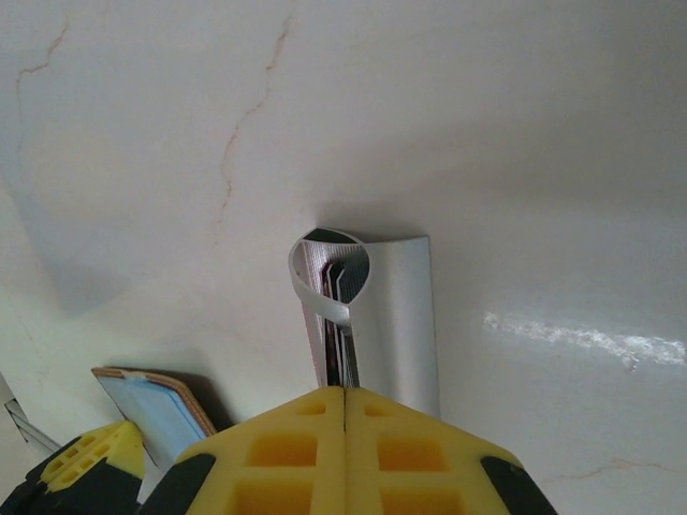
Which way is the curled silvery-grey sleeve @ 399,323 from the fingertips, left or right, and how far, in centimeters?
right: 1.7cm

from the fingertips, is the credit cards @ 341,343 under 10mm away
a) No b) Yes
a) No

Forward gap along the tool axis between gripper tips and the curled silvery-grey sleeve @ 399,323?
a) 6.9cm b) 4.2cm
b) 4.2cm

